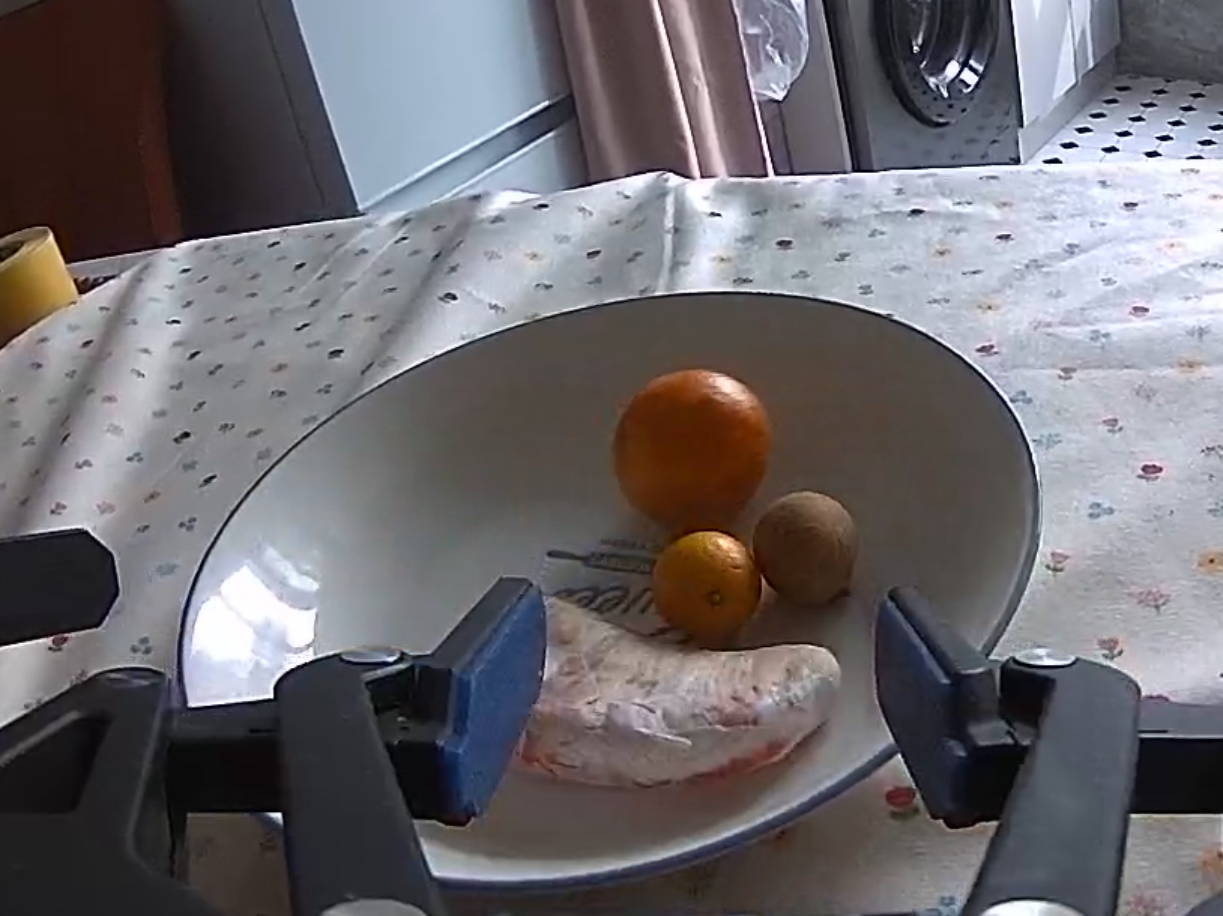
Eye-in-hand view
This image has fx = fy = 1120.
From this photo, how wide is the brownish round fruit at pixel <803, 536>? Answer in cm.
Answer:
Approx. 2.4 centimetres
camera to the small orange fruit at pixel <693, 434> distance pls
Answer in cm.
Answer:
Approx. 27.8 centimetres
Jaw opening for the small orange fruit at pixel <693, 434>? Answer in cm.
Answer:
Approx. 4.0 centimetres
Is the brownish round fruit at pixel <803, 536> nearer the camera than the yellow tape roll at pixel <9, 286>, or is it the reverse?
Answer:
The brownish round fruit
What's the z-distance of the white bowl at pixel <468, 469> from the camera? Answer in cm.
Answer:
Approx. 32.7 centimetres
